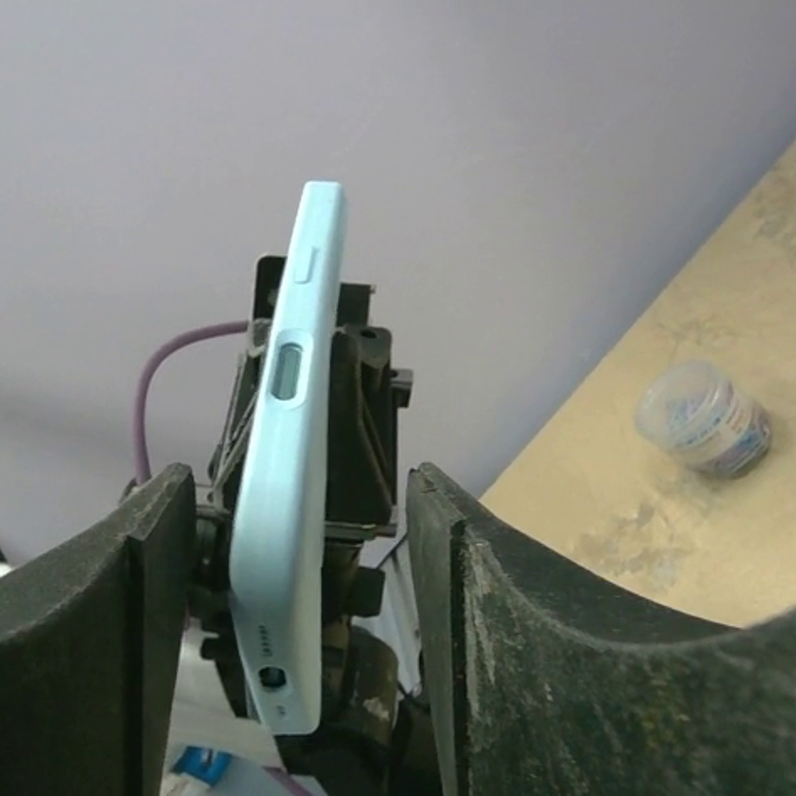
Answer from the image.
> What distance separates the light blue case @ (276, 542) from the camera in centimeters?
roughly 13 centimetres
> What's the distance from the claw tips to the plastic jar @ (702, 421) in centimeters?
roughly 36 centimetres
